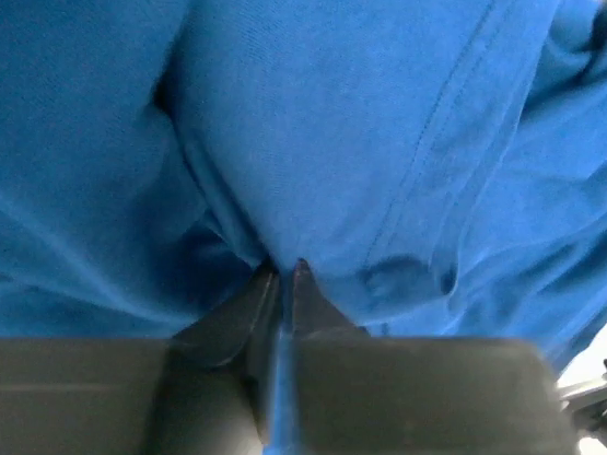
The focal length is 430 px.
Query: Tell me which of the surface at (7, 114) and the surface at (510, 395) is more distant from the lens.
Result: surface at (7, 114)
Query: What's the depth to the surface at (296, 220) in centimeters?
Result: 13.4
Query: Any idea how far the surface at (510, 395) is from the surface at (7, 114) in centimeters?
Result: 10.1
